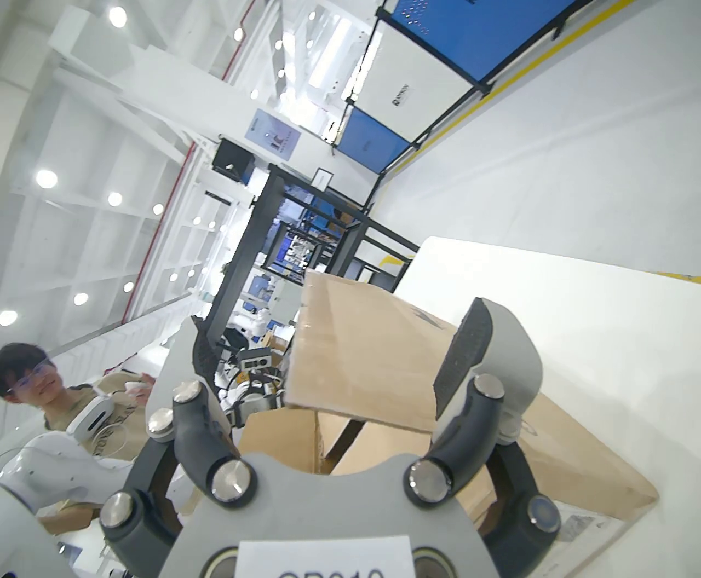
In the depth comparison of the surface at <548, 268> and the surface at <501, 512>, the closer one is the surface at <501, 512>.
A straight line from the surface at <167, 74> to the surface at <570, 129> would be 4.05 metres long.
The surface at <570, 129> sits 1.24 metres from the camera.
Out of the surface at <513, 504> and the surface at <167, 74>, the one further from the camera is the surface at <167, 74>.
